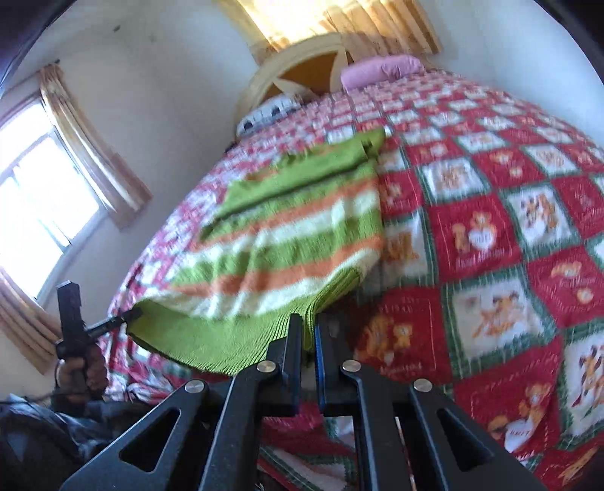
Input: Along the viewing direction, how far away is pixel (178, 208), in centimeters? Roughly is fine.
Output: Pixel (178, 208) sits about 99 centimetres away.
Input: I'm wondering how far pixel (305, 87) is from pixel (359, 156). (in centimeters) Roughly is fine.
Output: Best guess: 174 centimetres.
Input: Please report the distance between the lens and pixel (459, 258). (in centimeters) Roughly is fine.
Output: 18 centimetres from the camera.
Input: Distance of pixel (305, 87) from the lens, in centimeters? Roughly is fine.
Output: I'd say 153 centimetres.
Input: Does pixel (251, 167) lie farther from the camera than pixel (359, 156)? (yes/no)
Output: Yes
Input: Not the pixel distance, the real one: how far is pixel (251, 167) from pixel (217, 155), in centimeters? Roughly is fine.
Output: I get 183 centimetres.
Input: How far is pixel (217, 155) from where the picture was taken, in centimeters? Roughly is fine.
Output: 220 centimetres from the camera.
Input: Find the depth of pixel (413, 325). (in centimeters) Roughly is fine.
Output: It's roughly 17 centimetres from the lens.
